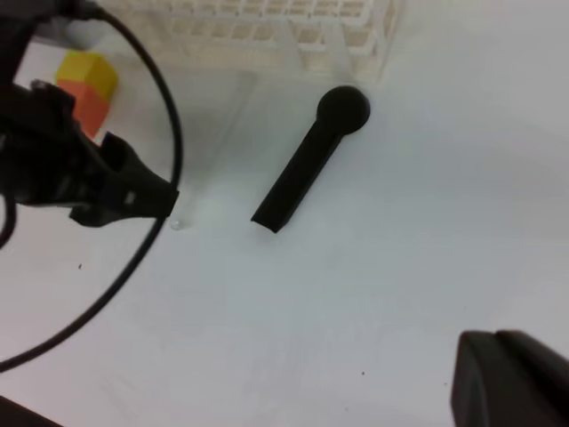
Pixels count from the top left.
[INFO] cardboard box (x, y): Not in the image
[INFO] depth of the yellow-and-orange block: 46.2 centimeters
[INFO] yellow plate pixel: Not visible
